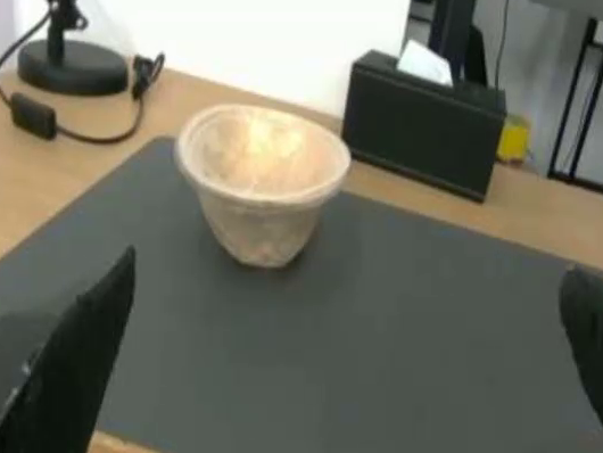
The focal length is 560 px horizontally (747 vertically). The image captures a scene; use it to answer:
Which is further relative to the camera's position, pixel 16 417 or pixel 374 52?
pixel 374 52

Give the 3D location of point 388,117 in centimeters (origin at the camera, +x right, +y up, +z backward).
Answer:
(11.3, 10.5, -72.2)

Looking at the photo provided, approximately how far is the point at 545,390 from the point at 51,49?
69.7 cm

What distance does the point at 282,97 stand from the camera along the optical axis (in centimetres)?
93.2

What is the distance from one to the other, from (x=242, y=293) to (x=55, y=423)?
1.144ft

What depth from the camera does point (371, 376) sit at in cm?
39.7

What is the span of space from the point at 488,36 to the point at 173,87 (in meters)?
2.486

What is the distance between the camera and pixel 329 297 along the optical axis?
1.531 feet

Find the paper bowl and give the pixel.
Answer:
(263, 182)

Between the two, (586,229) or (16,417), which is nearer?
(16,417)

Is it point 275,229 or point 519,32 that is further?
point 519,32

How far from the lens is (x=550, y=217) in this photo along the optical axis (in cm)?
72.0

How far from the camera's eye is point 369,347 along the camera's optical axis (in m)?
0.423

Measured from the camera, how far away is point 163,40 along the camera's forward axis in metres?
0.955

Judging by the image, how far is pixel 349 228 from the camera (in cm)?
57.8

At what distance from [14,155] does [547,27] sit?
2.899 m

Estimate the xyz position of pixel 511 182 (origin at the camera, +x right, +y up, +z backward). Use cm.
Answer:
(30.5, 4.7, -80.2)

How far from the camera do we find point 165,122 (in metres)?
0.730
